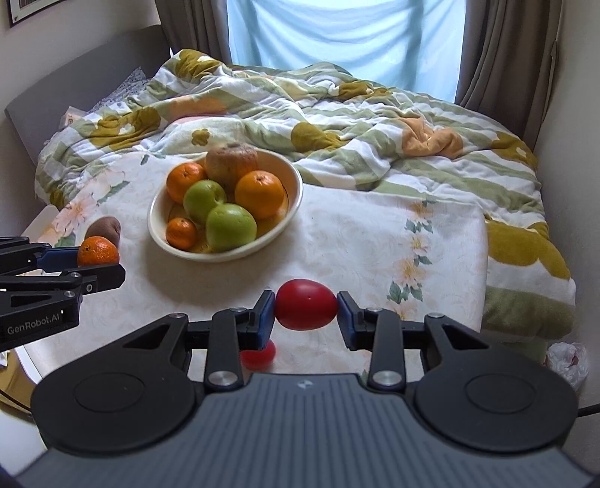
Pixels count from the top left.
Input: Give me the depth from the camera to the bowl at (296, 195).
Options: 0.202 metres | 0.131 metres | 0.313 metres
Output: 0.313 metres
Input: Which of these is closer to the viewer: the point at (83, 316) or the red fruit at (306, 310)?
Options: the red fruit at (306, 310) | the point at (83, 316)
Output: the red fruit at (306, 310)
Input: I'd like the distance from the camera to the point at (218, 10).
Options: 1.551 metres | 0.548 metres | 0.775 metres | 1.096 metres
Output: 1.096 metres
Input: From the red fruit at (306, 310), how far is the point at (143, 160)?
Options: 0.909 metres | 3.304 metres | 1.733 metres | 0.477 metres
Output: 0.477 metres
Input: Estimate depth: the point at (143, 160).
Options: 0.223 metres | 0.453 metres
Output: 0.453 metres
